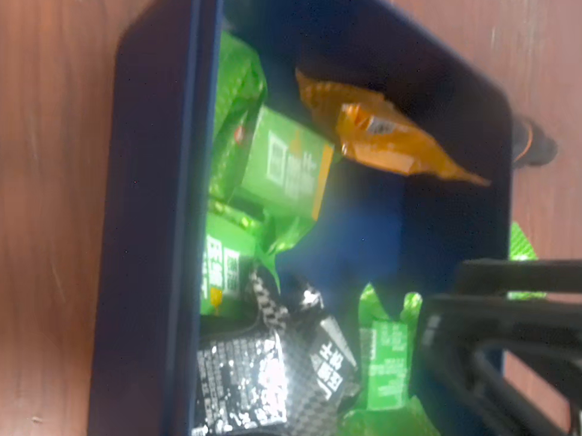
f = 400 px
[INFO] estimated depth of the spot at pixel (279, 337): 17.0 cm
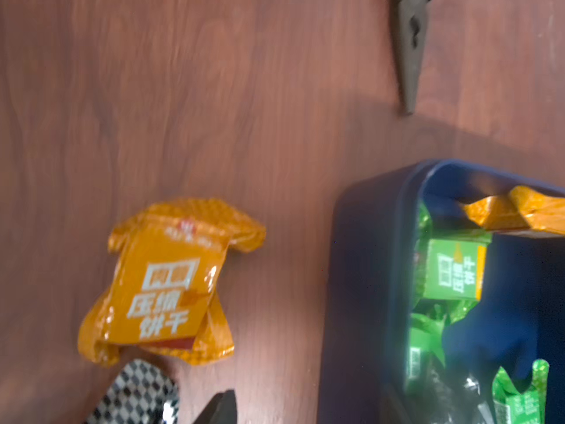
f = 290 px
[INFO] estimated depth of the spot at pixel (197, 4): 14.6 cm
